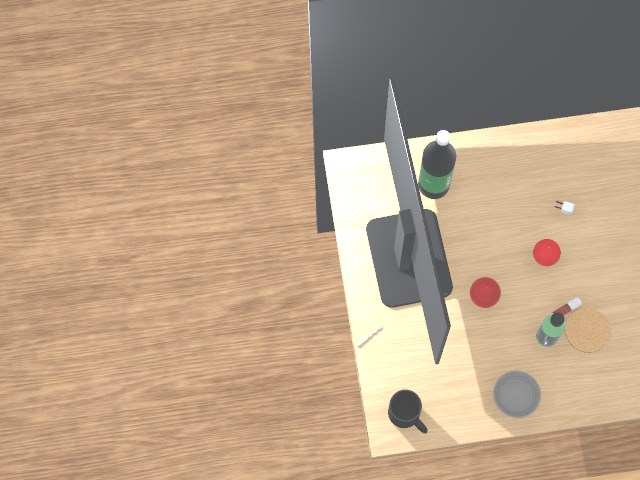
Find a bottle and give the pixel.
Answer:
[437,167]

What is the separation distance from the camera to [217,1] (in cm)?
451.7

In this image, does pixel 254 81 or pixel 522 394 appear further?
pixel 254 81

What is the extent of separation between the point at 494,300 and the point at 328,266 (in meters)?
1.126

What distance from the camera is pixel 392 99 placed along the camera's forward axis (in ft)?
9.728

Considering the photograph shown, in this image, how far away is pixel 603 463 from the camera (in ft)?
13.271

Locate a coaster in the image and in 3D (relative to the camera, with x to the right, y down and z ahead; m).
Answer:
[588,330], at (0.618, 0.208, 3.201)

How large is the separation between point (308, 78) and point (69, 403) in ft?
4.137

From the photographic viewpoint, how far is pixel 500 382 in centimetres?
315.5

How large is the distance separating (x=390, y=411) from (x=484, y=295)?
13.68 inches

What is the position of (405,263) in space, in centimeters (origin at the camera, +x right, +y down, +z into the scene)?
(19.6, 5.4, 319.7)

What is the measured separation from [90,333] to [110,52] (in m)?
0.927

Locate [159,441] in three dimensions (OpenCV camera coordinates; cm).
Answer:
(-47.0, 59.1, 407.8)

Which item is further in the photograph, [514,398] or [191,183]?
[191,183]

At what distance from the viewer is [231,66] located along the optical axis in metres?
4.445

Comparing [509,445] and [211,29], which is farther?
[211,29]

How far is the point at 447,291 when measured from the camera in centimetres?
322.7

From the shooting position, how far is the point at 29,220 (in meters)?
4.292

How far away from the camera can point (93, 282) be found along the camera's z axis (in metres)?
4.229
